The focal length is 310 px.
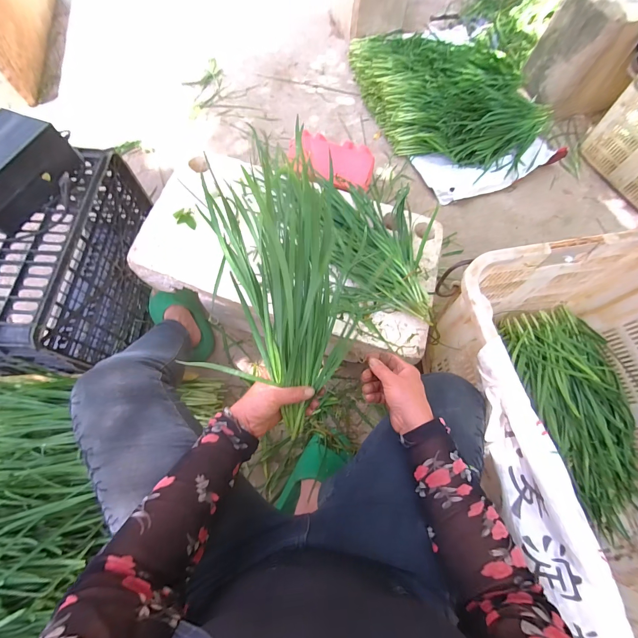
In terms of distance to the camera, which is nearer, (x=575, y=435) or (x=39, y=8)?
(x=575, y=435)

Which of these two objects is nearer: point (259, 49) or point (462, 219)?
point (462, 219)

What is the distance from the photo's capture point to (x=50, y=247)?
60.3 cm

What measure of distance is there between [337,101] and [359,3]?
38.4cm

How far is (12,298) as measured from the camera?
0.538 metres

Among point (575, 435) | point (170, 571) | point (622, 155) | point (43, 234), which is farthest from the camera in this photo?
point (622, 155)

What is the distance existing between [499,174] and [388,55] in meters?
0.564

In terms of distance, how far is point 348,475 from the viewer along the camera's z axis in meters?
0.526

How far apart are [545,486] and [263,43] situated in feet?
5.888

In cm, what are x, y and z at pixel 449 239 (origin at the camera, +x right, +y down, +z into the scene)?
(42.3, -25.7, 98.4)

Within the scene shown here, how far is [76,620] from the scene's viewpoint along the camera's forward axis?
220 mm

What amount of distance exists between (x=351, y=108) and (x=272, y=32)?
594 mm

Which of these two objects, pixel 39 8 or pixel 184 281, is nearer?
pixel 184 281

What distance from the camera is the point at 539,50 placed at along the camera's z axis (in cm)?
111.4

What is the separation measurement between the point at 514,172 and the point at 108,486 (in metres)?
1.354

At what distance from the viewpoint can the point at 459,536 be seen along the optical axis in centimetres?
33.7

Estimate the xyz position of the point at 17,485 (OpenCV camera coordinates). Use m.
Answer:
(-0.571, 0.316, 0.586)

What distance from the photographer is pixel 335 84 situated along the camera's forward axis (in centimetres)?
124.1

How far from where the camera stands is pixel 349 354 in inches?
26.47

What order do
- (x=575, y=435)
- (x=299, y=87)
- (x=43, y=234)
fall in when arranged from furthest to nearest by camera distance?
1. (x=299, y=87)
2. (x=575, y=435)
3. (x=43, y=234)

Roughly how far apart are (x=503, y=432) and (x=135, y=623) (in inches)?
20.01

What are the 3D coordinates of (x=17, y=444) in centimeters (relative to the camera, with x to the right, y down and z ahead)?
(-58.4, 24.4, 60.1)

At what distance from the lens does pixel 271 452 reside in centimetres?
74.6
